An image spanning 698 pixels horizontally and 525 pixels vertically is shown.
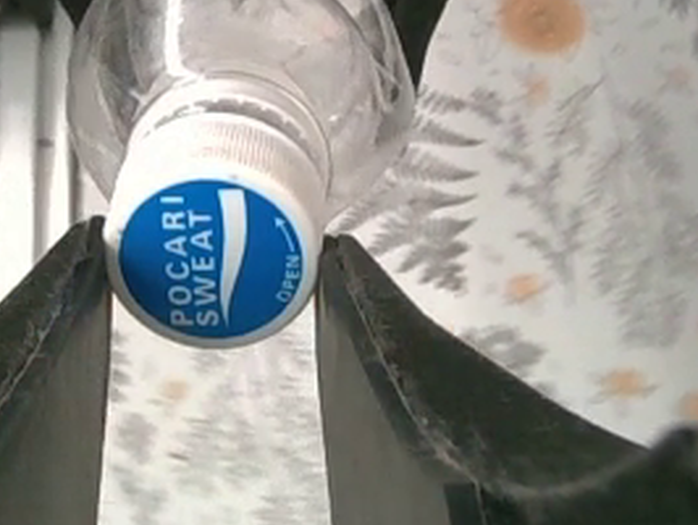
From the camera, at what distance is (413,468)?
7.5 centimetres

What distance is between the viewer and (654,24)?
57.4 cm

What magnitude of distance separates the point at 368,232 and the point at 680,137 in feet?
0.56

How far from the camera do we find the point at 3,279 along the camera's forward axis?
1.669 feet

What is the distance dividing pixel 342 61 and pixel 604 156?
1.319 feet

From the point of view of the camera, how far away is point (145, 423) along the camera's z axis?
0.49 meters

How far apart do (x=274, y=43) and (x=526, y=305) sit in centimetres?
37.7

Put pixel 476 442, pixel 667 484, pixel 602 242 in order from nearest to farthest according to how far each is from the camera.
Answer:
1. pixel 667 484
2. pixel 476 442
3. pixel 602 242

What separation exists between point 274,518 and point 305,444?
36 millimetres

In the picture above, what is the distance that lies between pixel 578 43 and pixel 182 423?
291 millimetres

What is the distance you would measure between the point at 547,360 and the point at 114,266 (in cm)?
40.5

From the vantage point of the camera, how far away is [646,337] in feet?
1.72

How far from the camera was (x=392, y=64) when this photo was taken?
182mm

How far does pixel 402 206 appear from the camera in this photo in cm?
53.4

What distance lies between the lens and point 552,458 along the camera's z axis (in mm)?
76

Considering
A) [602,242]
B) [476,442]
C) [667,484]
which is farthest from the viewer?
[602,242]

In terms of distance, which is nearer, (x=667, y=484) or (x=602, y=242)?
(x=667, y=484)

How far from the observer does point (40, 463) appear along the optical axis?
89 millimetres

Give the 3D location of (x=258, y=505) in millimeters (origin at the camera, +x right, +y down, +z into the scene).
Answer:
(-43, 109, 488)

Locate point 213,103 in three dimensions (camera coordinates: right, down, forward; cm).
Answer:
(-1.9, -2.3, 14.5)

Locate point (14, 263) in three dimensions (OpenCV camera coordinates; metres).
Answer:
(-0.169, 0.001, 0.511)

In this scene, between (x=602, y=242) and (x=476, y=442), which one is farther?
(x=602, y=242)
